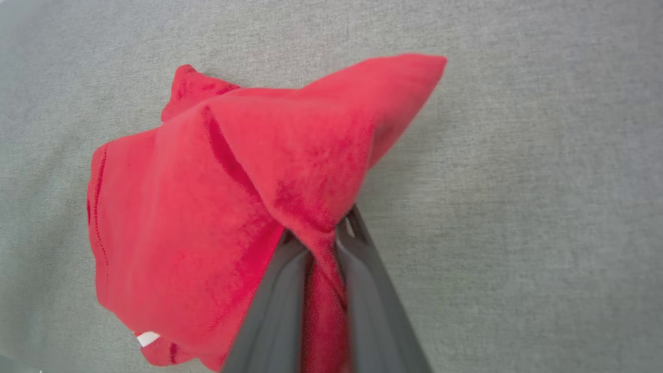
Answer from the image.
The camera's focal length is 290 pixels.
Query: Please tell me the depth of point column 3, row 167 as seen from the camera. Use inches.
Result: I'd say 10.5 in.
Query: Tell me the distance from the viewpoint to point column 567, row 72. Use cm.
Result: Close to 15.7 cm.
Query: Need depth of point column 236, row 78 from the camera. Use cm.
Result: The camera is 20.7 cm from point column 236, row 78.
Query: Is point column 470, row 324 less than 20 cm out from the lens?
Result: Yes
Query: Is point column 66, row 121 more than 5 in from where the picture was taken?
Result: Yes
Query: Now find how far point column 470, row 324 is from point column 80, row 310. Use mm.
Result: Approximately 283 mm.
